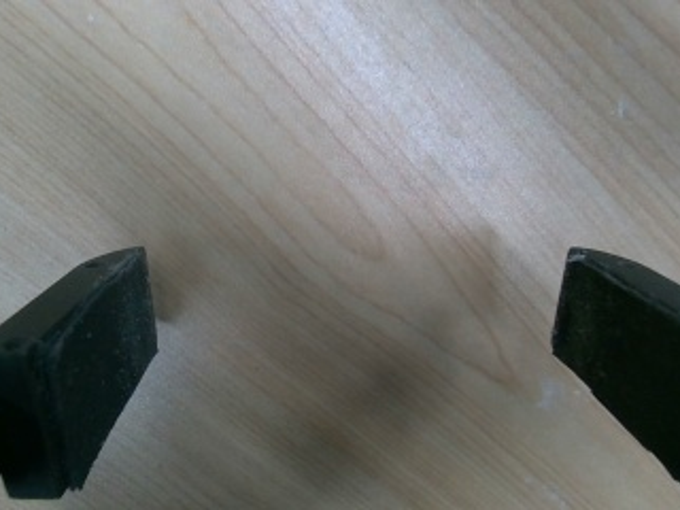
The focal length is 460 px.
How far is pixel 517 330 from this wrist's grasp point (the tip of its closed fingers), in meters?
0.039

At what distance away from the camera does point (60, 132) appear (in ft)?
0.300

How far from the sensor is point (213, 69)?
0.306ft

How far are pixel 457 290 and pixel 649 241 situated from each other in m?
0.049

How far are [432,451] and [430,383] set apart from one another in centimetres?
1.8

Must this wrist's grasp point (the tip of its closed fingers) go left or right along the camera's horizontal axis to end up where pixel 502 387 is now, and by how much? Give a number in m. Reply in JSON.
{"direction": "right", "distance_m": 0.034}

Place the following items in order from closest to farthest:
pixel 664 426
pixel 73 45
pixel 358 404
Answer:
1. pixel 664 426
2. pixel 73 45
3. pixel 358 404

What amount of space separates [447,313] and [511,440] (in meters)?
0.039

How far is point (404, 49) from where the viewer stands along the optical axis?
98mm

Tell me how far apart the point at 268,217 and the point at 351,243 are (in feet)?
0.063

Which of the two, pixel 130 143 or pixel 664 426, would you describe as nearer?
pixel 664 426

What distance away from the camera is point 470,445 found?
0.383 feet

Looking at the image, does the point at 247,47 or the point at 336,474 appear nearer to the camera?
the point at 247,47

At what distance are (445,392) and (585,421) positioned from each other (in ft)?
0.128

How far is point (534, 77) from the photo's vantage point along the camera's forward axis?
0.102m

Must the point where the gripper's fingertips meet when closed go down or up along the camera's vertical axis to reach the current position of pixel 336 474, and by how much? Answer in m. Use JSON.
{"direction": "down", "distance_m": 0.048}

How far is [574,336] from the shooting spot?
87mm

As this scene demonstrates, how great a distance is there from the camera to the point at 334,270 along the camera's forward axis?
104 millimetres

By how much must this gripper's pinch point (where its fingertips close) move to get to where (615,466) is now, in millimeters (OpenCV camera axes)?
(66, 49, 10)

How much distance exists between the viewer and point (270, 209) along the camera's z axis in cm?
10.0

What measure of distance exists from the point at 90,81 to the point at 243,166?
34 millimetres

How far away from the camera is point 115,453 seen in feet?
0.350

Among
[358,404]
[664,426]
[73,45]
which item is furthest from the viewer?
[358,404]

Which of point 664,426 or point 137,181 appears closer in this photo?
point 664,426

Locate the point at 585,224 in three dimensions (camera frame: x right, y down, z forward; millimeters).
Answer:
(58, -7, 110)

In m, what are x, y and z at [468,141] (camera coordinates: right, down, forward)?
(0.028, -0.025, 0.103)

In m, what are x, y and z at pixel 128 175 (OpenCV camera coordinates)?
(-0.044, -0.017, 0.095)
